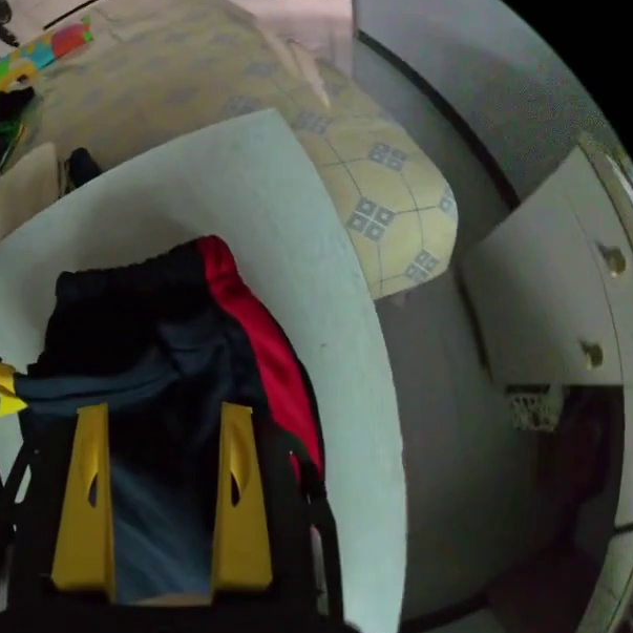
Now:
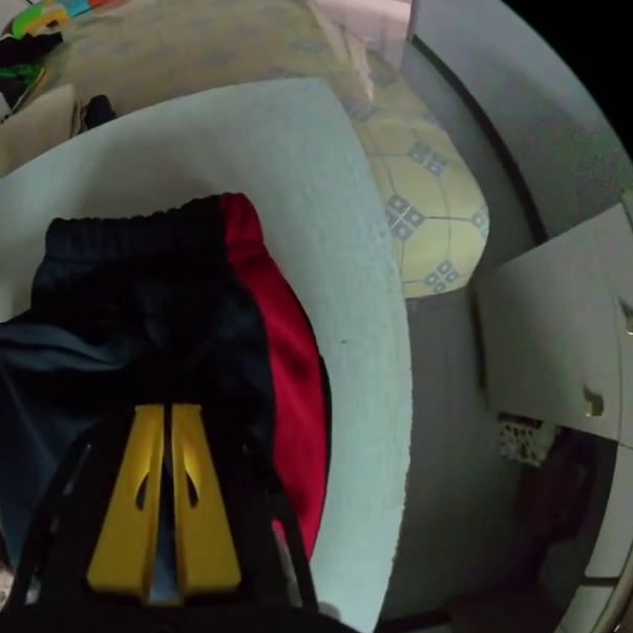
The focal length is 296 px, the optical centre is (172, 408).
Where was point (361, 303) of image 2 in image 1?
[333, 309]
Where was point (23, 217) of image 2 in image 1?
[30, 274]
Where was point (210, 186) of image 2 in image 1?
[189, 229]
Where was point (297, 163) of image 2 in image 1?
[260, 194]
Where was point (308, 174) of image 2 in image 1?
[270, 203]
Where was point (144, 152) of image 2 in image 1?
[128, 204]
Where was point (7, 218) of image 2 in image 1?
[15, 275]
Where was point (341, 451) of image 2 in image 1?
[337, 443]
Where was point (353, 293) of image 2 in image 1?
[324, 301]
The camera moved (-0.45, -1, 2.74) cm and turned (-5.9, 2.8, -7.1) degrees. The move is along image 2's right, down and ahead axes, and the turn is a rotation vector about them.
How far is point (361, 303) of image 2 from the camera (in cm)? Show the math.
Same point in image 1: (333, 309)
Lens distortion: too large to triangulate
Estimated depth: about 16.0 cm
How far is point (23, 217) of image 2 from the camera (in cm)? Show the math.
Same point in image 1: (30, 274)
Lens distortion: too large to triangulate
Estimated depth: about 23.3 cm
